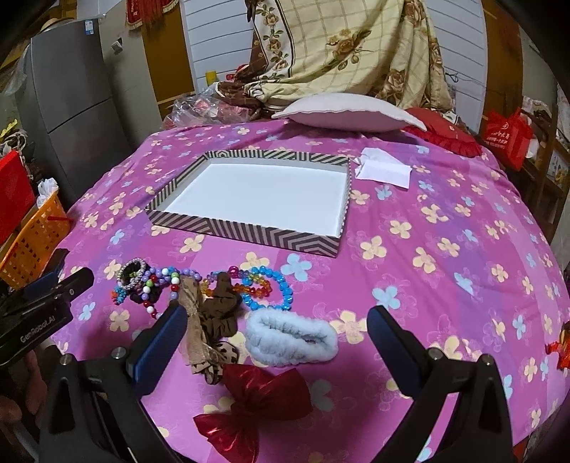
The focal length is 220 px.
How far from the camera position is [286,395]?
0.149 metres

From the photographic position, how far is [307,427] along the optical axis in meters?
0.143

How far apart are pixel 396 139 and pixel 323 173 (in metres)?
0.336

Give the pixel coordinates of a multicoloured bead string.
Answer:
(165, 281)

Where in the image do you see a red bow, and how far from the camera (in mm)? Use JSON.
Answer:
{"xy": [257, 402], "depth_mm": 147}

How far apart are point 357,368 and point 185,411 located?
17.6 cm

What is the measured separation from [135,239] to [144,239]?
0.95 inches

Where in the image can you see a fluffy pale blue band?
[291,343]

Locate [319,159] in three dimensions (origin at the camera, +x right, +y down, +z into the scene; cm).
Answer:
(8.9, -16.9, 40.6)

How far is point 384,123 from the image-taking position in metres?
0.485

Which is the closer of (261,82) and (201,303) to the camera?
(201,303)

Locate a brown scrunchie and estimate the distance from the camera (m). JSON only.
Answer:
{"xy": [218, 310], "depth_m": 0.200}

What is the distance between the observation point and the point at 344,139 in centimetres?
55.1

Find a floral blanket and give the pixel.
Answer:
(356, 46)

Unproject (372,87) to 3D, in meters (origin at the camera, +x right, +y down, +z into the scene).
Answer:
(0.447, -0.711, 0.733)

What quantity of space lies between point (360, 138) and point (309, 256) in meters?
0.458

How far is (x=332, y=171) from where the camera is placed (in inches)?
16.26

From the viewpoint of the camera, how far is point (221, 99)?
0.831m

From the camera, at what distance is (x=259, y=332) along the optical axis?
17.0 centimetres

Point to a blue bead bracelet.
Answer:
[276, 289]

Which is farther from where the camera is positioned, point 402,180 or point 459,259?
point 402,180

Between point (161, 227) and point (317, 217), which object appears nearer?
point (317, 217)

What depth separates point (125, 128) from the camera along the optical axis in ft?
4.251
